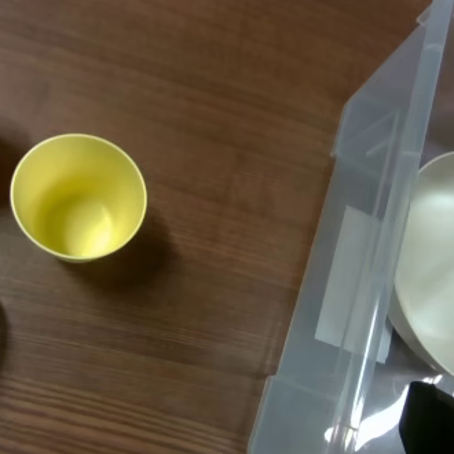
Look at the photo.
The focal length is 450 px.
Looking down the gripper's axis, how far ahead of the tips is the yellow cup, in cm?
approx. 24.2cm
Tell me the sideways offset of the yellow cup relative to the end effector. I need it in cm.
left: 8.4cm
